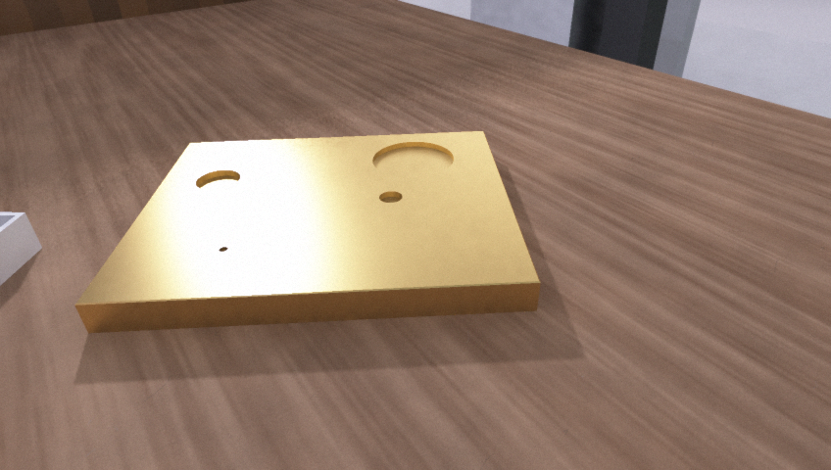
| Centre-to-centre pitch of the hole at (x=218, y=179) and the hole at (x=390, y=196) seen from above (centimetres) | 9.9 |
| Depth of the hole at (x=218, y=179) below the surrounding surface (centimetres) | 0.4 |
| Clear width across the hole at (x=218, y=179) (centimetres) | 2.4 |
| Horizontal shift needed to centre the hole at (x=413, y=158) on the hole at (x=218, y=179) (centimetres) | 11.0 |
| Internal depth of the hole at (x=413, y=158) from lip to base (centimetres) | 0.3 |
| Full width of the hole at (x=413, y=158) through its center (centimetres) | 4.7 |
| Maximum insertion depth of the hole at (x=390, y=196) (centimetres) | 0.3 |
